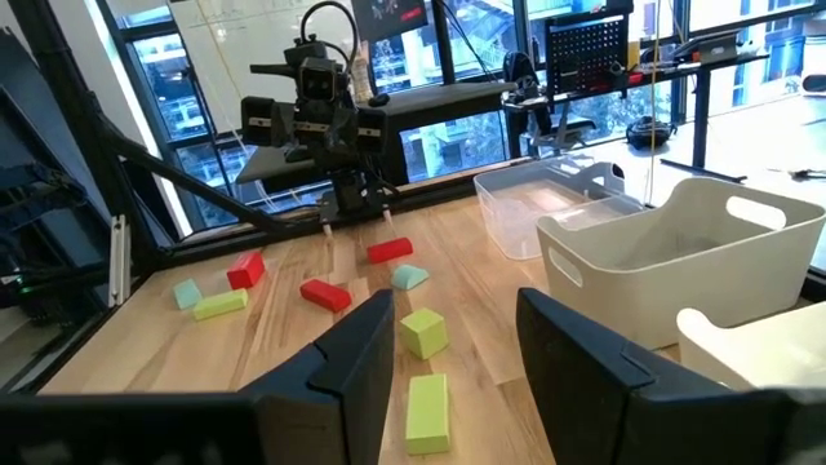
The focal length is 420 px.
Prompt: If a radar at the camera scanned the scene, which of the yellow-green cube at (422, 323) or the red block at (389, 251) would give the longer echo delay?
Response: The red block

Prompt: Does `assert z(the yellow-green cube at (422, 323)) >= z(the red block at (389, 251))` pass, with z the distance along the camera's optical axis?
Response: No

